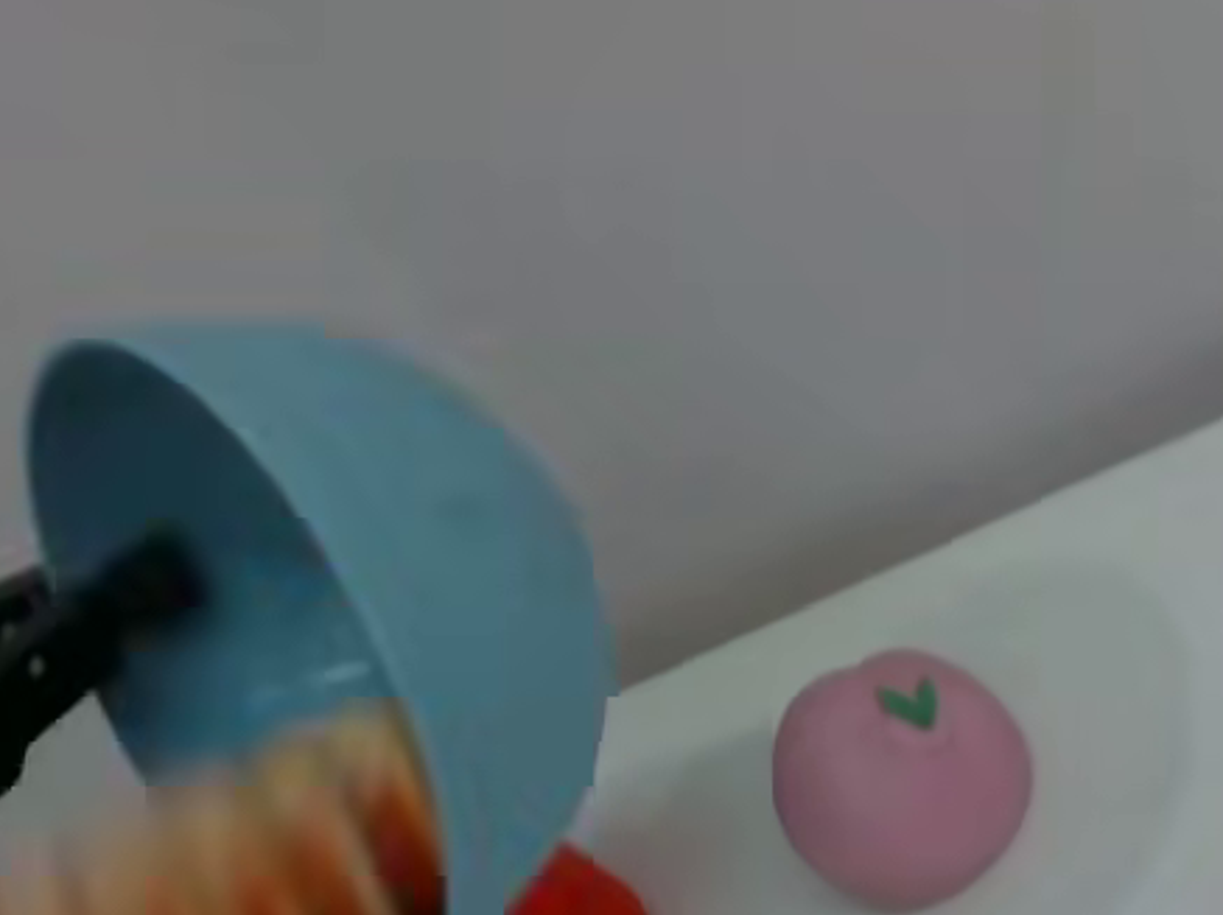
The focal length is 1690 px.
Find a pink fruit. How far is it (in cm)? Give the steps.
Pixel: (902, 762)
Opposite edges: (808, 686), (988, 866)
Size in pixels = sqrt((988 - 808)**2 + (866 - 686)**2) = 255 px
Actual size ~ 6.9 cm
Distance from the camera = focal length * actual size / size in pixels = 1690 * 6.9 / 255 = 45.7 cm
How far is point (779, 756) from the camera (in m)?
0.453
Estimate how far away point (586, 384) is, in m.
0.546
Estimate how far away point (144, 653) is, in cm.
46.3
